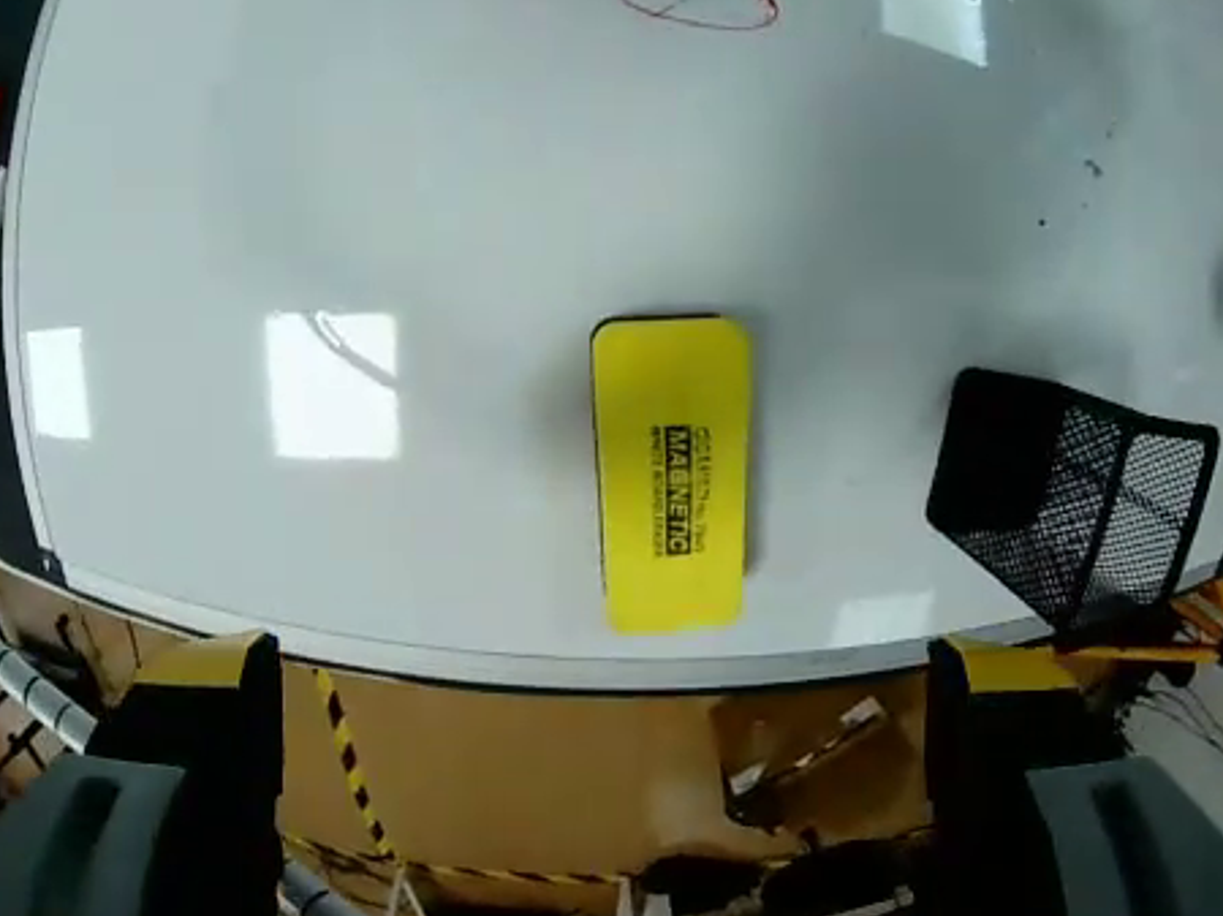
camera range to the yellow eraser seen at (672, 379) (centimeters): 17.6
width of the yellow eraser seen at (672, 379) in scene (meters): 0.048
